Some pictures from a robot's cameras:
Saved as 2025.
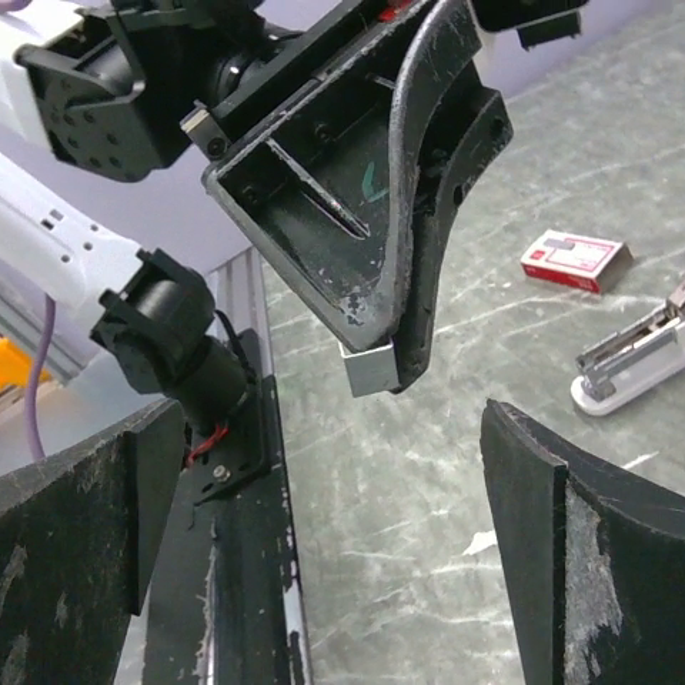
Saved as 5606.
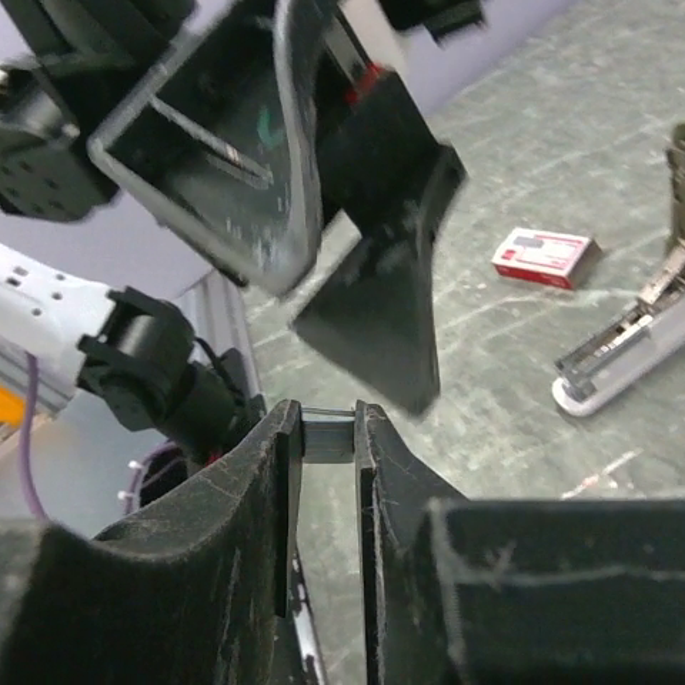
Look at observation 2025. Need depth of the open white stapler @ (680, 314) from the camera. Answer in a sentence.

It's roughly 13.3 inches from the lens.

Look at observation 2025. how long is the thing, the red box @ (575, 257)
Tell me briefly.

Maybe 2.9 inches.

